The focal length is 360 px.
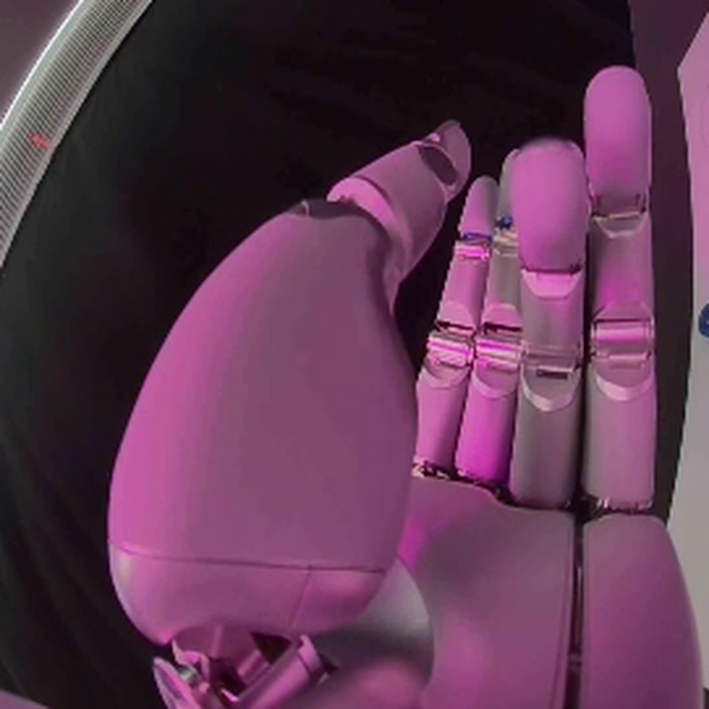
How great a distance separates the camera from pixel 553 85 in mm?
574

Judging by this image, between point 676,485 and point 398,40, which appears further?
point 398,40

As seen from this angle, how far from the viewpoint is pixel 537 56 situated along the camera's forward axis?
1.930 ft

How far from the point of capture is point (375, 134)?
0.643 meters

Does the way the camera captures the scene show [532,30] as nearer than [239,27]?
Yes

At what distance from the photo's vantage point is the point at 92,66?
34.59 inches

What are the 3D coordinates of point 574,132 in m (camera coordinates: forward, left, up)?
(0.559, -0.434, 0.338)

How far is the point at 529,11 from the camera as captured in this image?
60.3 centimetres

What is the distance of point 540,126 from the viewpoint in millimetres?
576

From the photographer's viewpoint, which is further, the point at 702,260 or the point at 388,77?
the point at 388,77

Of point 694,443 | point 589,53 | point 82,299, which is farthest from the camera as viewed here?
point 82,299

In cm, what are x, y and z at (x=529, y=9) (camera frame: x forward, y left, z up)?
(60.4, -41.0, 63.7)

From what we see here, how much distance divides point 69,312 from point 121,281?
0.652 feet

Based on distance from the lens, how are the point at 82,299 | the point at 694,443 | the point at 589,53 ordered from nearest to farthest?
the point at 694,443 < the point at 589,53 < the point at 82,299

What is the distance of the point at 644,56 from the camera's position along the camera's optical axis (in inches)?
10.73

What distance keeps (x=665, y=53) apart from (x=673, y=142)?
10.0 cm

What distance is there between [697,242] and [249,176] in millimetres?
738

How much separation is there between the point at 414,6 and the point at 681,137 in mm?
701

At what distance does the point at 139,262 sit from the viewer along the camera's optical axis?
72.7cm

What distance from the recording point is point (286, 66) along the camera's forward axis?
717 mm

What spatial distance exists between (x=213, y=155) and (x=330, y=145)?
284 mm

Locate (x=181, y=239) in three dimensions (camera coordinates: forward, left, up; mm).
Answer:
(709, 376, 186)

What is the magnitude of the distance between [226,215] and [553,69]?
2.438ft
